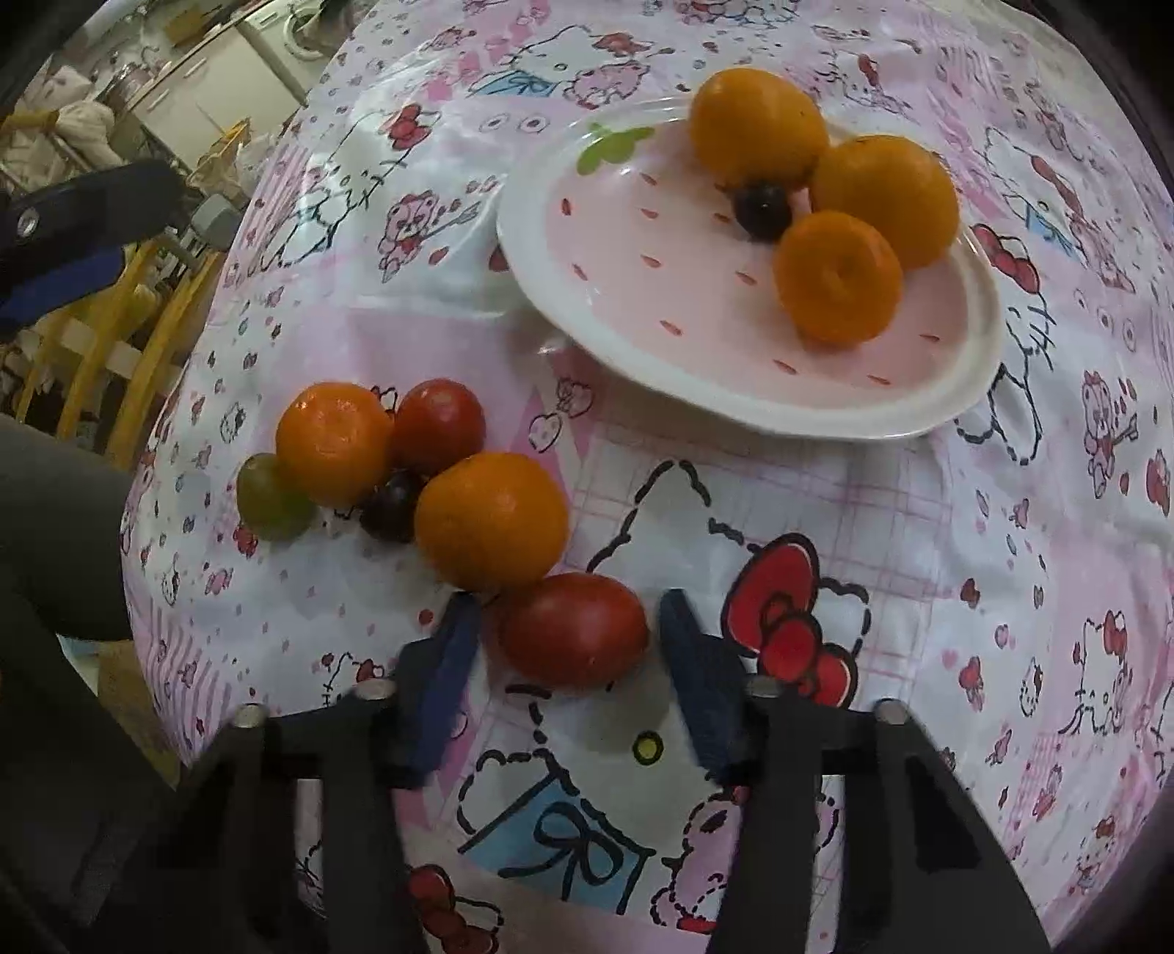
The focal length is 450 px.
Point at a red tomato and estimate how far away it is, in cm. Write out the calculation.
Pixel: (572, 630)
Endpoints: (497, 630), (647, 630)
Size in pixels = 647 - 497 = 150 px
Actual size: about 3.9 cm
Distance = focal length * actual size / size in pixels = 450 * 3.9 / 150 = 11.7 cm
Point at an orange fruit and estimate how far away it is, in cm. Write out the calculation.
Pixel: (491, 518)
Endpoints: (414, 521), (568, 521)
Size in pixels = 568 - 414 = 154 px
Actual size: about 4.1 cm
Distance = focal length * actual size / size in pixels = 450 * 4.1 / 154 = 12.0 cm
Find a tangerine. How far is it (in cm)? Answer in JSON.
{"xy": [837, 273], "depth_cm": 10.8}
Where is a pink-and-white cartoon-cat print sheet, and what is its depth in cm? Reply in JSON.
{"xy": [910, 555], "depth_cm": 10.2}
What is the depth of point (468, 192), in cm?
17.0
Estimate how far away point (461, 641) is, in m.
0.099
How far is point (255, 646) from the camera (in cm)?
13.6
